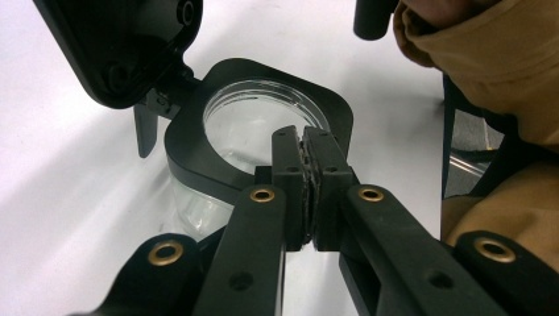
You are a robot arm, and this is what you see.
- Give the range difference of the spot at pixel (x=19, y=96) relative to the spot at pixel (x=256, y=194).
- 0.124 meters
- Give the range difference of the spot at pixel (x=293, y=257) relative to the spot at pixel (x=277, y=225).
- 0.115 meters
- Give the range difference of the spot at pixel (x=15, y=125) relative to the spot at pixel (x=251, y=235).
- 0.125 meters
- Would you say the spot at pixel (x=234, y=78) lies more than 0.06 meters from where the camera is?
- yes
